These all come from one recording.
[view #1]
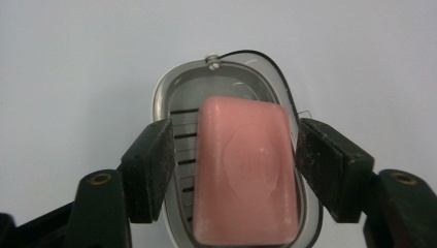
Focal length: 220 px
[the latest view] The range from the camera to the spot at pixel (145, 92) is nineteen centimetres.
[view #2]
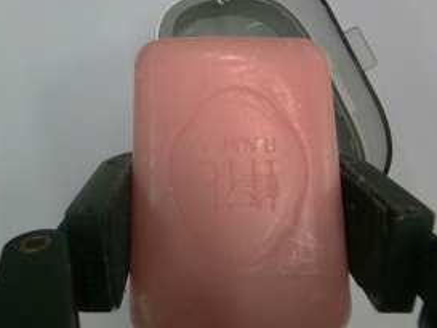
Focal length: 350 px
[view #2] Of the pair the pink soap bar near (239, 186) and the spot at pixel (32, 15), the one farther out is the spot at pixel (32, 15).
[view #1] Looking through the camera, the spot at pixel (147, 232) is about sixteen centimetres away.
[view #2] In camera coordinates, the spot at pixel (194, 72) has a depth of nine centimetres.
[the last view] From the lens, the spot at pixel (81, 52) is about twenty-two centimetres away.
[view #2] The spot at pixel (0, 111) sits twenty-one centimetres from the camera.
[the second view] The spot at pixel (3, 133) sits twenty centimetres from the camera.
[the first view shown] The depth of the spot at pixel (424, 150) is eighteen centimetres.
